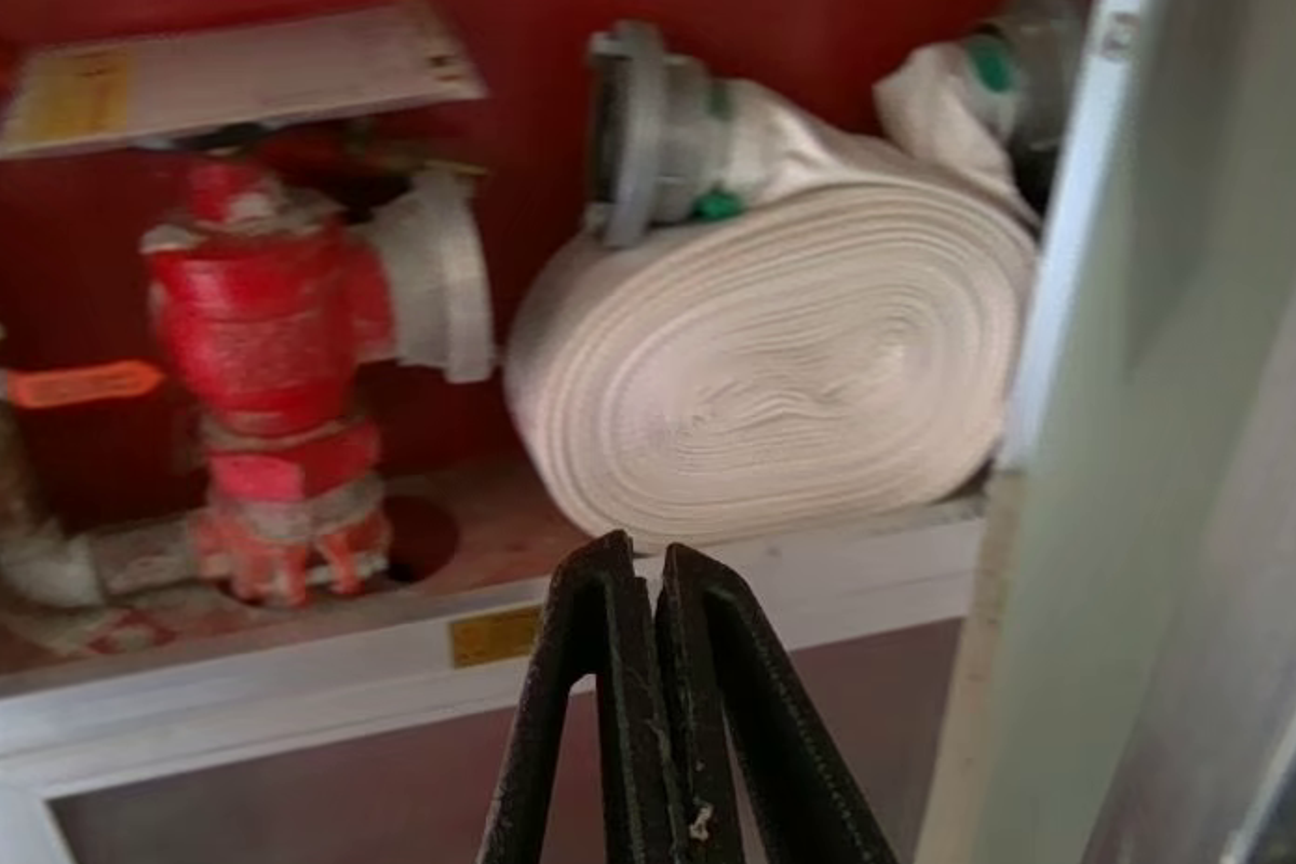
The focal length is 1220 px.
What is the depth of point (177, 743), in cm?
65.7
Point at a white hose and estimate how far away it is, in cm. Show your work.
Pixel: (762, 360)
Edge pixels: (526, 300), (1018, 343)
Size in the image = sqrt((1018 - 526)**2 + (343 - 300)**2) = 494 px
Real size ~ 26.2 cm
Distance = focal length * real size / size in the image = 1220 * 26.2 / 494 = 64.7 cm
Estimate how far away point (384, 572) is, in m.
0.674
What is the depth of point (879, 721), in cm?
78.8
